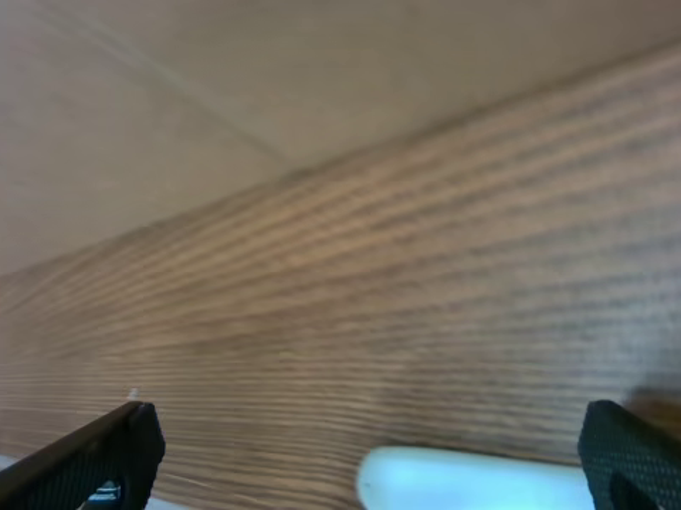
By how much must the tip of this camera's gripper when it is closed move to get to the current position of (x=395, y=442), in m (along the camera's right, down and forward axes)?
(0.013, 0.028, 0.058)

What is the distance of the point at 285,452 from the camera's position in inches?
7.11

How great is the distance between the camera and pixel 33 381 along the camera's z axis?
35.5 centimetres

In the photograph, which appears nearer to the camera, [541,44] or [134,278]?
[541,44]

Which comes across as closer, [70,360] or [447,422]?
[447,422]

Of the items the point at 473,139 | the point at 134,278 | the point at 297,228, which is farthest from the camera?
the point at 134,278

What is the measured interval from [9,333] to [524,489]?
0.448 m

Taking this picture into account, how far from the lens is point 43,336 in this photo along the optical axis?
14.42 inches

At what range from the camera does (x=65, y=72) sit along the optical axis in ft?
0.527

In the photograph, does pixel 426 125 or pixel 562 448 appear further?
pixel 426 125

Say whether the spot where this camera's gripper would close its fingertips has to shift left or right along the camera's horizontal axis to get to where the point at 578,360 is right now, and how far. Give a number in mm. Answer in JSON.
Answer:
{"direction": "right", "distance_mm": 61}

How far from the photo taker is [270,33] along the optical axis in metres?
0.137

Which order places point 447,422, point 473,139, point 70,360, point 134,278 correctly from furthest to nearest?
point 70,360 → point 134,278 → point 473,139 → point 447,422

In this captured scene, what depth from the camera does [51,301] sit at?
37.5 cm

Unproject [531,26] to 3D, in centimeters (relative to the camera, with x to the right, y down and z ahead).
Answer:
(5.4, -6.5, 12.6)

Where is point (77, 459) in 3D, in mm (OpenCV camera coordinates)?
(-40, 31, 72)

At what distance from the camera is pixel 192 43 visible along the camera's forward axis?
0.469ft

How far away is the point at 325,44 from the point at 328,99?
0.027 m

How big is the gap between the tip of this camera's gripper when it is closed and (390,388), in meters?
0.067

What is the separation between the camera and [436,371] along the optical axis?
0.150m

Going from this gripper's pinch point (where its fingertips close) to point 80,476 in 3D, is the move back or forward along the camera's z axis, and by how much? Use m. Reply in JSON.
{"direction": "back", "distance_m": 0.022}

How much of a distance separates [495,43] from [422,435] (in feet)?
0.405

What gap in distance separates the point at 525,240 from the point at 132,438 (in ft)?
0.388

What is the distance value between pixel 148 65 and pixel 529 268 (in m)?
0.140

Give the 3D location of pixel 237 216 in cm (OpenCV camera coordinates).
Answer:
(-5.3, -2.0, 24.5)

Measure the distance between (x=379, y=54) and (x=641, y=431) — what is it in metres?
0.120

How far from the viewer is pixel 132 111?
18.0 cm
